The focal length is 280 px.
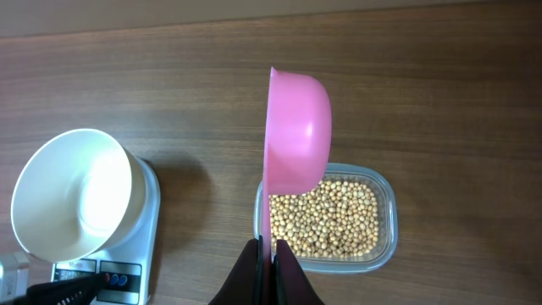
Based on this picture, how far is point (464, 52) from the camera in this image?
0.417 metres

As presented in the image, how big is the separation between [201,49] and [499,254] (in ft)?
1.759

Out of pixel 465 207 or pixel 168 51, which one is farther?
pixel 168 51

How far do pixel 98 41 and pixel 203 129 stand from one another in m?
0.311

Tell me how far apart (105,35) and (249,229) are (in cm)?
48.0

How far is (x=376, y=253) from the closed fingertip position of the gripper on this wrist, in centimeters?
25.5

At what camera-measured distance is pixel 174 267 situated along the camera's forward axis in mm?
394

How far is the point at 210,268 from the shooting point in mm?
386

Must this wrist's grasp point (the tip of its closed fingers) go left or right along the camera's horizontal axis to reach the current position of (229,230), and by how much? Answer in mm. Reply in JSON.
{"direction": "left", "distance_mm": 56}

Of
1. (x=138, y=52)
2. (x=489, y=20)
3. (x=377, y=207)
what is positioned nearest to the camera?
(x=377, y=207)

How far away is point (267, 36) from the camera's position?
48.2 cm

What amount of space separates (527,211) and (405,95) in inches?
8.36

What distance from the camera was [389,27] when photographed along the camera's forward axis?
1.473 feet

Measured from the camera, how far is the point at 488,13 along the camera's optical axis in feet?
1.405

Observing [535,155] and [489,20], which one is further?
[489,20]

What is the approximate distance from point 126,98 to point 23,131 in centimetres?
21.2

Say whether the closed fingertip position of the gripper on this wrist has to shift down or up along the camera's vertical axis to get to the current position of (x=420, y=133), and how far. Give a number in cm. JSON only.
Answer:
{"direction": "up", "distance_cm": 6.2}

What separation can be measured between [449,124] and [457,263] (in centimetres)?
18.6

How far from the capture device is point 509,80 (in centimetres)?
39.5

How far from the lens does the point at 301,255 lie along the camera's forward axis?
0.313 metres

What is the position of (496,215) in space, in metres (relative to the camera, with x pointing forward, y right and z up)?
(0.349, 0.293, -0.082)

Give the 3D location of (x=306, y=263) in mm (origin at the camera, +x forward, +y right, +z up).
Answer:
(303, 42, -123)

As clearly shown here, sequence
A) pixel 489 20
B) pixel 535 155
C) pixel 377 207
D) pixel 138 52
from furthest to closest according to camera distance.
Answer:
pixel 138 52 → pixel 489 20 → pixel 535 155 → pixel 377 207

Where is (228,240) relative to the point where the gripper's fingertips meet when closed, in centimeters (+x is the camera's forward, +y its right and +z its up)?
(29.8, -5.7, -9.1)

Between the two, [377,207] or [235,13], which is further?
[235,13]

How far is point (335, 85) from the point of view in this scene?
435mm

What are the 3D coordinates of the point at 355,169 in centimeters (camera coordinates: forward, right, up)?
(32.0, 10.2, -2.1)
